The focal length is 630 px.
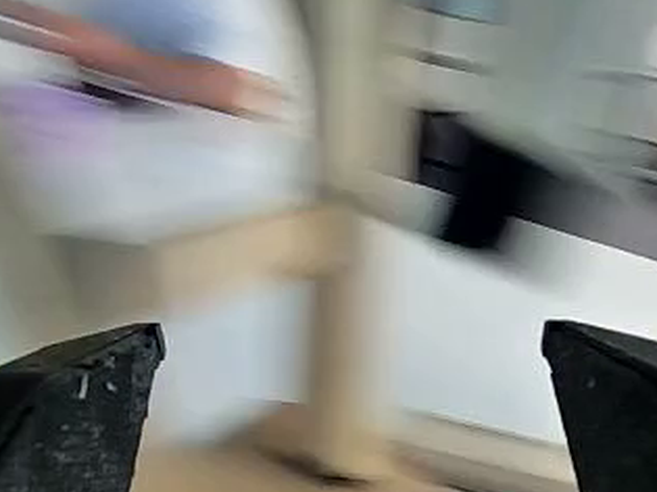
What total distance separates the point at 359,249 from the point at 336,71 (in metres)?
0.064

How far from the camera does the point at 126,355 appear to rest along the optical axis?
0.087 meters

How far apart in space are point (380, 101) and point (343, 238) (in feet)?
0.172

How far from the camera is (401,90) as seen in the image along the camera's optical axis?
247 mm

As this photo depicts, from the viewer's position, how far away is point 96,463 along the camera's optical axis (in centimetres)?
7.8

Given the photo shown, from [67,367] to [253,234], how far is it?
140mm

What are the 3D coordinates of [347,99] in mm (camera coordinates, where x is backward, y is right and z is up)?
(-232, 7, 52)

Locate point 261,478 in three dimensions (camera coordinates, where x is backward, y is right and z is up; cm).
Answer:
(-25.9, -2.8, -9.8)

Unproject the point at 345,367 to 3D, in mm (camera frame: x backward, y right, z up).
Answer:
(-245, 7, -48)

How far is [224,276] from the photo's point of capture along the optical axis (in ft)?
0.659

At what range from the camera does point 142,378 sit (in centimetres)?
9.3

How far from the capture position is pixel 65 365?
0.074 meters

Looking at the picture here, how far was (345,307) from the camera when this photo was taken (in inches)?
9.51

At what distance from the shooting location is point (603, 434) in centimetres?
7.8

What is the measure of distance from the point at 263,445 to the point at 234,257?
0.370 ft

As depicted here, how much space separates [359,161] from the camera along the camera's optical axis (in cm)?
23.7
